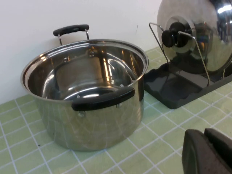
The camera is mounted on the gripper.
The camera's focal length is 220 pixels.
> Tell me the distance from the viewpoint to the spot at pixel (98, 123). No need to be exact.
around 36cm
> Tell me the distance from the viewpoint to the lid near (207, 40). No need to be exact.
around 43cm
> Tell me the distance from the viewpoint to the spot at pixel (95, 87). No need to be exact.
around 55cm
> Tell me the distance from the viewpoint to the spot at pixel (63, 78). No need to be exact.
around 52cm
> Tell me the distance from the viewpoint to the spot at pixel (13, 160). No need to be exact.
around 42cm
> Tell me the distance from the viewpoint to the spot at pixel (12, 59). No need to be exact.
around 52cm
